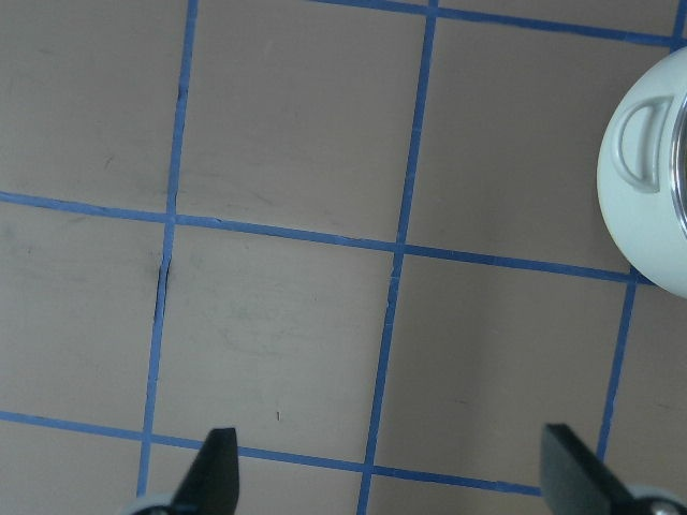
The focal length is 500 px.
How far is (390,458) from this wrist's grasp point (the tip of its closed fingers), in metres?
0.397

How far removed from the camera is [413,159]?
50.1 centimetres

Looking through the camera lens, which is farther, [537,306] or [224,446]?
[537,306]

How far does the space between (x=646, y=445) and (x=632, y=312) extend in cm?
14.2

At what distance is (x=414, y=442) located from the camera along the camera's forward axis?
0.523 metres

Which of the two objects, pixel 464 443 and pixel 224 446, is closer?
pixel 224 446

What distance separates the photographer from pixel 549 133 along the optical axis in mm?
495

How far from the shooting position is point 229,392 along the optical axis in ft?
1.721

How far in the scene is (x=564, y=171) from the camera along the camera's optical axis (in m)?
0.498

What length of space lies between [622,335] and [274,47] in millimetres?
458

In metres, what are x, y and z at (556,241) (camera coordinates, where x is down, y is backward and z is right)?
(-0.015, -0.503, 0.211)

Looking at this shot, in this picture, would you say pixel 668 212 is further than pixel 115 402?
No

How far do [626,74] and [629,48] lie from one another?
0.025 meters

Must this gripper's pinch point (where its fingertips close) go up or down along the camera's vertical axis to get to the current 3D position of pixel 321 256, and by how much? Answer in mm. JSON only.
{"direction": "up", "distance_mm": 58}

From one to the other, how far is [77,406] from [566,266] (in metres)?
0.534

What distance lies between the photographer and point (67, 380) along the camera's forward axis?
53.0cm

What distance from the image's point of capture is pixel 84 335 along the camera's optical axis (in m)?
0.525

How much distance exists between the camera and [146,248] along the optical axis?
0.517 meters

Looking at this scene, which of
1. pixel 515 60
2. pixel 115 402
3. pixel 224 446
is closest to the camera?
pixel 224 446

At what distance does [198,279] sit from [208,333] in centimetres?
5.8

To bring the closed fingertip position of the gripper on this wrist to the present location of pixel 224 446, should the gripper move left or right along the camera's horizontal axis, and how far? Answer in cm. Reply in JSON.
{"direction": "left", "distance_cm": 4.5}

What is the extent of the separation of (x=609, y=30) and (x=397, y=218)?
277 millimetres

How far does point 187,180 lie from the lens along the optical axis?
0.510 meters

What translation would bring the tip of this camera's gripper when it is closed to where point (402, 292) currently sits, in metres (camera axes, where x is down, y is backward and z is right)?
(-0.022, -0.351, 0.043)

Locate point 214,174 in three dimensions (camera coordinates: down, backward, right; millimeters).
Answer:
(-84, -509, -137)

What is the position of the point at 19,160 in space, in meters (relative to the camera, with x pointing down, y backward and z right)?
(-0.100, -0.514, -0.341)

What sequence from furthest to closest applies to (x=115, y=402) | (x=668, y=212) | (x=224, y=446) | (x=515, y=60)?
1. (x=115, y=402)
2. (x=515, y=60)
3. (x=668, y=212)
4. (x=224, y=446)
